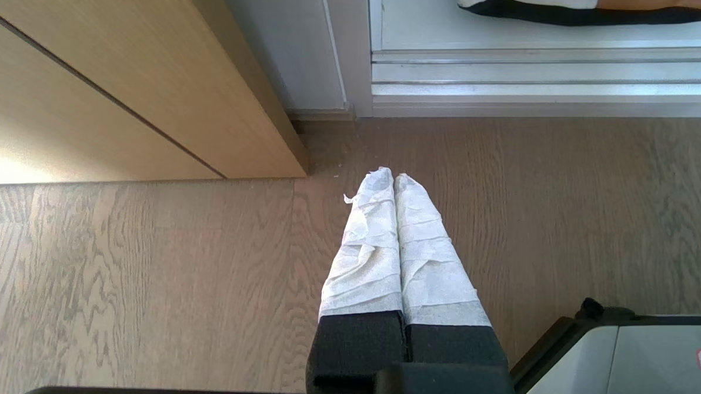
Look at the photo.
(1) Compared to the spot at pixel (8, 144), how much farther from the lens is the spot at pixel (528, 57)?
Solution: 5.7 inches more distance.
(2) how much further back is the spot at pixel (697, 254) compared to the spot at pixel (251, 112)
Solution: The gap is 8.8 inches.
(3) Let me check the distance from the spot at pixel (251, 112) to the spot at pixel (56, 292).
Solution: That's roughly 23.6 inches.
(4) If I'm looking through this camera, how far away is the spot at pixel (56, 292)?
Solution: It's 28.9 inches away.
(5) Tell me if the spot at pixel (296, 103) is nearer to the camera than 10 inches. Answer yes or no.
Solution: No.
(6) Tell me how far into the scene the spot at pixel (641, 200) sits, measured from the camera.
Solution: It's 27.7 inches away.
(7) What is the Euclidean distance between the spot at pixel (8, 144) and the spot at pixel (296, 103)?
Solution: I'd say 16.8 inches.
